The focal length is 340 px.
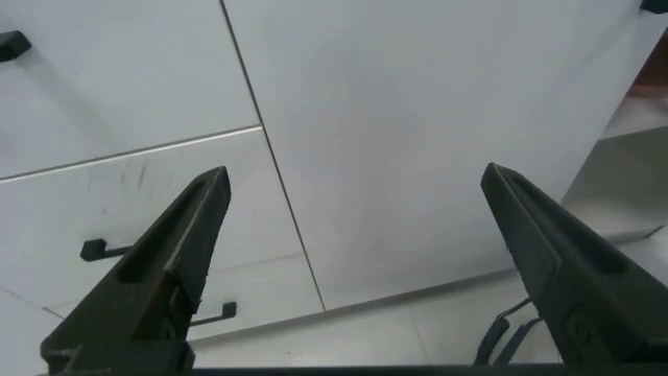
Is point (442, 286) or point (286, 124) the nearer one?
point (286, 124)

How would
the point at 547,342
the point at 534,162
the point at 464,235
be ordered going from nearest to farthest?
the point at 534,162 < the point at 464,235 < the point at 547,342

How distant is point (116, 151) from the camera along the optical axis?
1.002 feet

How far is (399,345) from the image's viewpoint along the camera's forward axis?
0.69 meters

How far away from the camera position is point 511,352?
647 millimetres

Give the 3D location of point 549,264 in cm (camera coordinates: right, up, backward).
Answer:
(5.7, -1.8, -8.7)

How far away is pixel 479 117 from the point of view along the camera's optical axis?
355 mm

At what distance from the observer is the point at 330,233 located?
0.45m

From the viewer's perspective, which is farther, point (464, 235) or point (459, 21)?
point (464, 235)

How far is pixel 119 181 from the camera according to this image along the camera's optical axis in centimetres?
32.9

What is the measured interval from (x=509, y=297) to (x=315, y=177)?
0.59 meters

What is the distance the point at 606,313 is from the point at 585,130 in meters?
0.43

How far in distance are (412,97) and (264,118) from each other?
0.14m

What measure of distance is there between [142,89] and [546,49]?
1.162 feet

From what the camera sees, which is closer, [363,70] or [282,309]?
[363,70]

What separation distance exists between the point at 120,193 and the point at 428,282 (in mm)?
519

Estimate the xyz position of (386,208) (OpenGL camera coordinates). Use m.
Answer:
(0.073, -0.019, -0.439)

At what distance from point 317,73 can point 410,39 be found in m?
0.08

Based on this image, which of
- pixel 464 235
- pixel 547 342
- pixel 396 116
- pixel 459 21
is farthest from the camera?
pixel 547 342

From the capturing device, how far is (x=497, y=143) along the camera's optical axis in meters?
0.39

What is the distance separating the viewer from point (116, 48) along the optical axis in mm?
243

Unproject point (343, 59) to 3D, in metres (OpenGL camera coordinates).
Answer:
(0.011, 0.110, -0.279)

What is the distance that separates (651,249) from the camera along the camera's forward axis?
77.7cm
